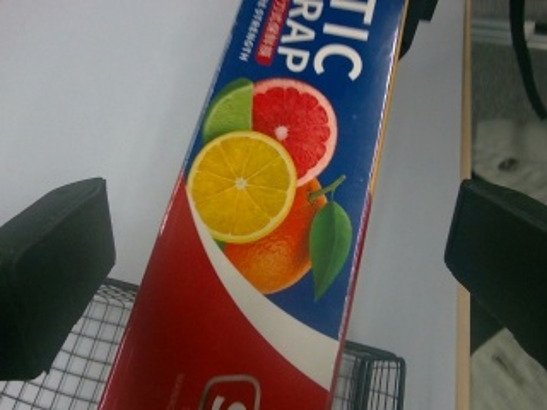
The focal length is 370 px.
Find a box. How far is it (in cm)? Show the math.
Pixel: (235, 333)
Edges: (176, 188), (365, 227)
Span in pixels = √((365 - 176)² + (227 - 188)²) = 193 px
True span ≈ 5.3 cm
Depth = focal length × true span / span in pixels = 370 × 5.3 / 193 = 10.2 cm
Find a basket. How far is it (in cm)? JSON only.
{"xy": [67, 388], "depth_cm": 25.7}
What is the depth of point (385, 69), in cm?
10.9
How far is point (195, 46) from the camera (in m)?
0.38
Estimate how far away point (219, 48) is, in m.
0.37
